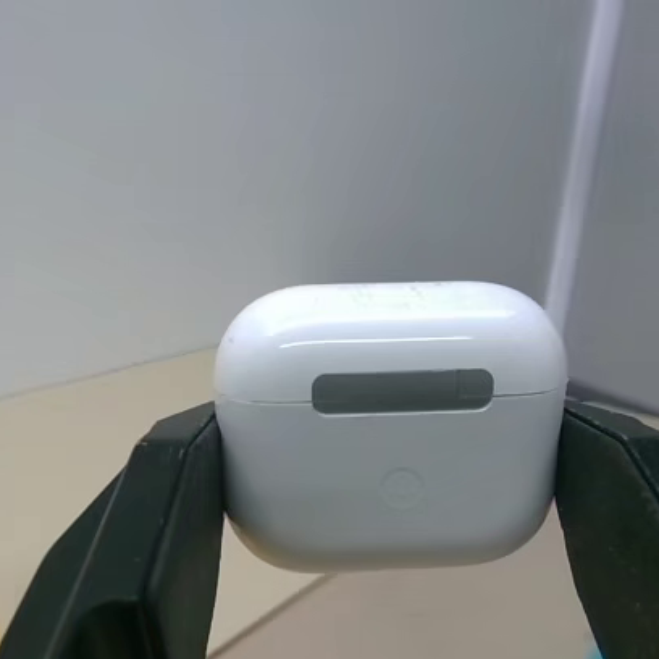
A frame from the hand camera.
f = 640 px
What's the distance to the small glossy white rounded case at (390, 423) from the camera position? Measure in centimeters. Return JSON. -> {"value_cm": 8.6}
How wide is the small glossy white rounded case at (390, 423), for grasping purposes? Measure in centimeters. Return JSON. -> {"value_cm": 4.7}
